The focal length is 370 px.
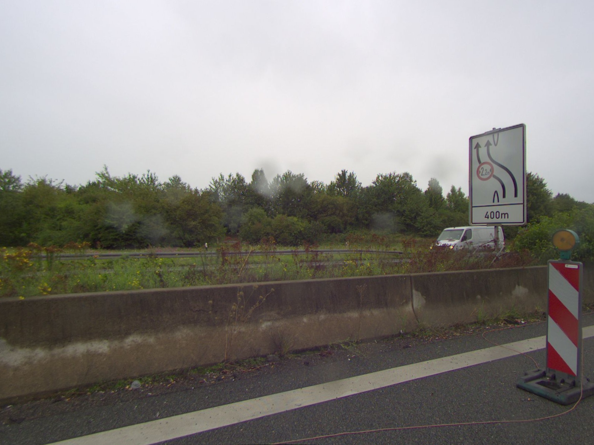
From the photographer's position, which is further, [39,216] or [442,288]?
[39,216]

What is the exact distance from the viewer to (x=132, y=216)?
3161 centimetres

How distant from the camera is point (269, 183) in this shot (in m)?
67.0

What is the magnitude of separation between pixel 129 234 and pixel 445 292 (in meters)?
30.8

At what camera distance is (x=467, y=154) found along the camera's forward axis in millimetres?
8573

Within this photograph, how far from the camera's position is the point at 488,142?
836cm

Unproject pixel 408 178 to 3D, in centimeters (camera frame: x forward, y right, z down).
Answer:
(6792, 2038, -771)

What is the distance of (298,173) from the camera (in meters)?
70.2

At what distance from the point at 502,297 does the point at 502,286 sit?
17 centimetres

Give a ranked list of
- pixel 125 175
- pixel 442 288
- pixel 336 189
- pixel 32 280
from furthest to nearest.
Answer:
pixel 336 189 → pixel 125 175 → pixel 442 288 → pixel 32 280

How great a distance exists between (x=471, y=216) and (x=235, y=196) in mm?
57527

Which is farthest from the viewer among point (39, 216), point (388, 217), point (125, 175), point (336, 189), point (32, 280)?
point (336, 189)

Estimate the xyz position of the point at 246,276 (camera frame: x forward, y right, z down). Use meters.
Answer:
(4.74, -0.66, 0.67)

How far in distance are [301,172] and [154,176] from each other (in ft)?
97.7

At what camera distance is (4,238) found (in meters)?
35.8

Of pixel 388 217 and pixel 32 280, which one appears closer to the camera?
pixel 32 280

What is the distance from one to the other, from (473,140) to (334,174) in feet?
216

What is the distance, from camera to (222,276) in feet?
14.9

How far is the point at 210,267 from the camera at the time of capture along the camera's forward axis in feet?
16.0

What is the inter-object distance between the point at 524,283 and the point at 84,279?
14.8ft

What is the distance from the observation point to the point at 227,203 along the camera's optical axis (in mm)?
67824

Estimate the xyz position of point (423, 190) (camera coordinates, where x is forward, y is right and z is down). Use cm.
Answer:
(6991, 2365, -572)

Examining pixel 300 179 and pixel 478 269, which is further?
pixel 300 179
